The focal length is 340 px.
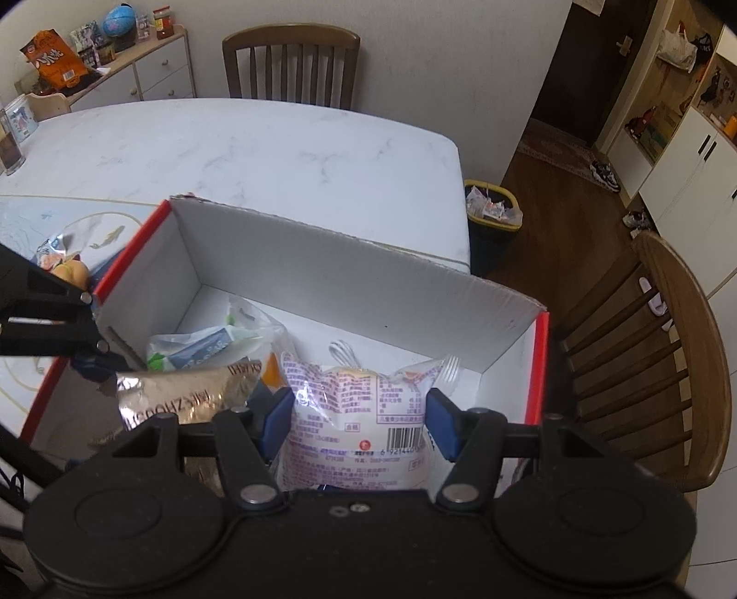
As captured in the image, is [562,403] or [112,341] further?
[562,403]

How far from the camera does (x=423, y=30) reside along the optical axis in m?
0.775

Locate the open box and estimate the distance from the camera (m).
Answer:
[349,276], 0.239 m

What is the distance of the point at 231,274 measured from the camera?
0.277 meters

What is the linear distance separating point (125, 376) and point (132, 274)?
0.331ft

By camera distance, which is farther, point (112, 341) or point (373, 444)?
point (112, 341)

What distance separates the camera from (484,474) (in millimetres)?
62

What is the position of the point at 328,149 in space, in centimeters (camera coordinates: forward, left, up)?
(43.9, 4.6, 23.5)

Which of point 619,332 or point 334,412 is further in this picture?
point 619,332

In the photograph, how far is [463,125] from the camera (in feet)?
3.430

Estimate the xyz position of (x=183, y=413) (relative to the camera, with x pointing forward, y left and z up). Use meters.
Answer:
(0.135, 0.079, -0.043)

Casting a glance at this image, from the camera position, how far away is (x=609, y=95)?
1.718 m

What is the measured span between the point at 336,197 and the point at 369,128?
0.596ft

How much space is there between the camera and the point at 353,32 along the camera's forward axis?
79.2 cm

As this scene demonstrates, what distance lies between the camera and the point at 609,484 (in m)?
0.047

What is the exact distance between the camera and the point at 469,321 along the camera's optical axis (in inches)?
9.32

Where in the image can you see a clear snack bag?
[354,414]

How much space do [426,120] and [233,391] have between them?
3.952 ft

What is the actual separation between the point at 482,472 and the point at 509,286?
1417 millimetres
